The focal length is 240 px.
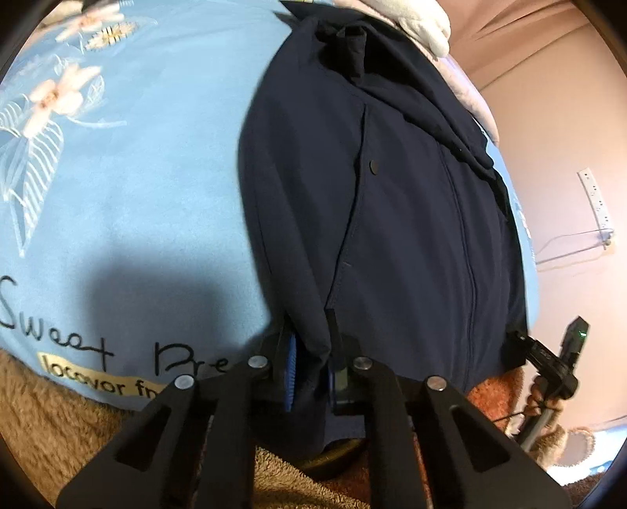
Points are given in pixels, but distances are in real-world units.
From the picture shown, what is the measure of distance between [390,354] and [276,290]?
0.084 m

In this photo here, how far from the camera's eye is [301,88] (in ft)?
0.556

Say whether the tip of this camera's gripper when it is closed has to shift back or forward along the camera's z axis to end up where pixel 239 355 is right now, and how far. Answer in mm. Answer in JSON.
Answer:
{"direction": "back", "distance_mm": 28}

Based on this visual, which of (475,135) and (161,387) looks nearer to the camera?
(161,387)

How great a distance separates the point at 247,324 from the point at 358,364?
56mm

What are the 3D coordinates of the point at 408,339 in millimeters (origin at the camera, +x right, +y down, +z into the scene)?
(64, 57, 148)

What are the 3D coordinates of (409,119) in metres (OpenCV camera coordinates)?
(0.125, -0.180, 0.262)

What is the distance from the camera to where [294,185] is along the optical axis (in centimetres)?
13.6

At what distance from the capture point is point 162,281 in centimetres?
9.3

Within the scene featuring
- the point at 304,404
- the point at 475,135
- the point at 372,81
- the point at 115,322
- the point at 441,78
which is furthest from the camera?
the point at 475,135

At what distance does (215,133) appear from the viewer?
0.125 metres

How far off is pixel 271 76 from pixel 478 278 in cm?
29.4

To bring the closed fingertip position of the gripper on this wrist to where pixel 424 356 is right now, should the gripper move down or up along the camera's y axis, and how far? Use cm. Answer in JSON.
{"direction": "down", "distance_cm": 3.9}

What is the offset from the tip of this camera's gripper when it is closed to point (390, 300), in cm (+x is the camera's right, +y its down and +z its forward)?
(4.9, -0.6, 1.7)

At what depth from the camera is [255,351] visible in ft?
0.348

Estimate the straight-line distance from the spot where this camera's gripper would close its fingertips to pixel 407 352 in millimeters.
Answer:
72

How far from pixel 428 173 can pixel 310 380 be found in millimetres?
233

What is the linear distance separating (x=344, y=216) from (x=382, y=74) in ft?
0.813

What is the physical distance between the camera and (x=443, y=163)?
0.907 ft

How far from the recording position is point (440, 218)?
209 millimetres

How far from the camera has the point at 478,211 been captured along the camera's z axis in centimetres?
28.7

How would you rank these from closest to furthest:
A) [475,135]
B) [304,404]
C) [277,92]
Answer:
1. [304,404]
2. [277,92]
3. [475,135]

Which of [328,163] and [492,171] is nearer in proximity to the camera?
[328,163]

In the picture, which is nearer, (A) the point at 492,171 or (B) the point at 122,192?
(B) the point at 122,192

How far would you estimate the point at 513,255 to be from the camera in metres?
0.310

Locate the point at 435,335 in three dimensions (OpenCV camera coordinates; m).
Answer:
(0.095, 0.063, 0.165)
